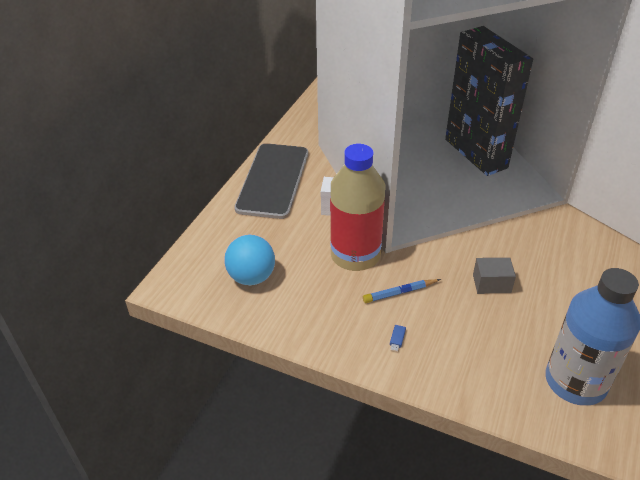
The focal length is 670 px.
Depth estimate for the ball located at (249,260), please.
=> 72.5 centimeters.
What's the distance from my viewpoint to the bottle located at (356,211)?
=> 71.4 centimeters.
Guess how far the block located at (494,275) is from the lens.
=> 73.0 centimeters.
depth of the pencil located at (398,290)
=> 74.5 centimeters.
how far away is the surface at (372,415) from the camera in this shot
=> 159.0 centimeters.
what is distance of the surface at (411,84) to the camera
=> 94.3 centimeters.
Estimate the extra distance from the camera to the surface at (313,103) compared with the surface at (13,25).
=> 24.9 centimeters.
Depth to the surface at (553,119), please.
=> 83.2 centimeters.
